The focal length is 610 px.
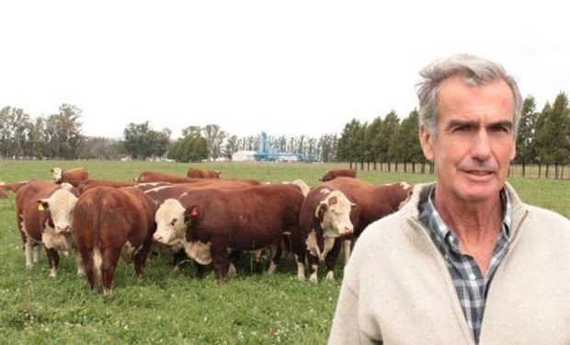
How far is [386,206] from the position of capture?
13.4m

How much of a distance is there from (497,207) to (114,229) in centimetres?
822

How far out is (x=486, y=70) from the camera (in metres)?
2.35

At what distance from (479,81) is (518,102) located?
0.78 ft

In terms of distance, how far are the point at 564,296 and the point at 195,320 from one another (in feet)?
21.0

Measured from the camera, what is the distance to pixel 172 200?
37.7 feet

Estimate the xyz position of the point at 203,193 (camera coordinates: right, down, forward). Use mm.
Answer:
(-1580, 411, 11898)

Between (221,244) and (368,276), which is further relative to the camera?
(221,244)

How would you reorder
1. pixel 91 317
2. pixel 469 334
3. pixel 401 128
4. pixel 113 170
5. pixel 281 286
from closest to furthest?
pixel 469 334, pixel 91 317, pixel 281 286, pixel 113 170, pixel 401 128

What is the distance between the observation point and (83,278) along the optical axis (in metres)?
10.6

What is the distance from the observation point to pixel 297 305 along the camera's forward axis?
29.1 ft

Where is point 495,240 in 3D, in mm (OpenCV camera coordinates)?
(846, 273, 2457)

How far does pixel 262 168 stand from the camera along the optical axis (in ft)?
249

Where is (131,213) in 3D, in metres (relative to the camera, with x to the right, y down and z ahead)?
(-2.60, 0.70, 10.36)

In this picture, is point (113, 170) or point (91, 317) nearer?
point (91, 317)

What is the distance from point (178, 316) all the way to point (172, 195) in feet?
17.0

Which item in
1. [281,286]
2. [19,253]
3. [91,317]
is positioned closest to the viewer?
[91,317]

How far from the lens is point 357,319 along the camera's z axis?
2.54m

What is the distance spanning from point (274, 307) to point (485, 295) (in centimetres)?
658

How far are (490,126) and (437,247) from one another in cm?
51

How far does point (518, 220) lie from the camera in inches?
94.5

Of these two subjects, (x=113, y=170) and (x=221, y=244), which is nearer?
(x=221, y=244)

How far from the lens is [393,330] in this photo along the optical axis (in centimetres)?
232
